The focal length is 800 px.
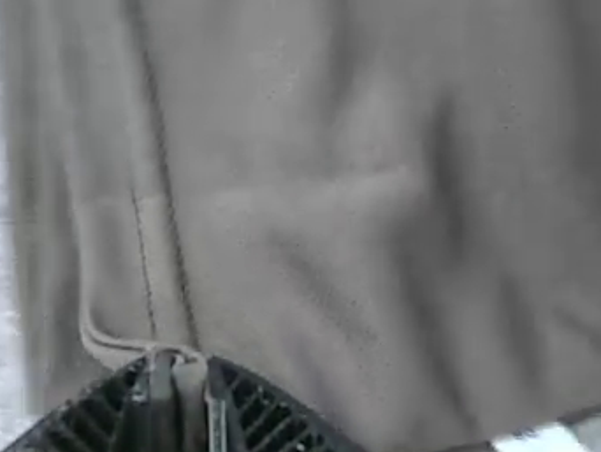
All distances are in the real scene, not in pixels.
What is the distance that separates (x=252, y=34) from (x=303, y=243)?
1.69 inches

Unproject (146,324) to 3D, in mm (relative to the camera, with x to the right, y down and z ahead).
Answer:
(-32, 20, 163)

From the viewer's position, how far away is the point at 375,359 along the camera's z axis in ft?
0.553

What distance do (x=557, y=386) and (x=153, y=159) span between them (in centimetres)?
9.8

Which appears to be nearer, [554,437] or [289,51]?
[289,51]

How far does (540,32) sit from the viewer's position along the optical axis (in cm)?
16.0

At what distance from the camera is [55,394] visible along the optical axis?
0.560ft

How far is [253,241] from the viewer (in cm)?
16.5

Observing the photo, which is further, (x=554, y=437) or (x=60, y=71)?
(x=554, y=437)

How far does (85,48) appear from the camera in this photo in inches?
6.15

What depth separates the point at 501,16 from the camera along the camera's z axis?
159 millimetres

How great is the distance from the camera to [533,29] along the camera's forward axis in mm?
159

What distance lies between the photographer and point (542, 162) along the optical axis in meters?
0.166

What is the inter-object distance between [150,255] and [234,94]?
0.123ft

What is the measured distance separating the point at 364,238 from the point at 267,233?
2.0cm

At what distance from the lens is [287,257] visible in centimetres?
16.5

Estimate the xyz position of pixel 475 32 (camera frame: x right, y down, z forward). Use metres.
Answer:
(0.033, -0.037, 0.159)

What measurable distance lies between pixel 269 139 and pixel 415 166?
0.097 ft

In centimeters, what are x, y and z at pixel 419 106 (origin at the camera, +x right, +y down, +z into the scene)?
(2.3, -2.4, 16.1)
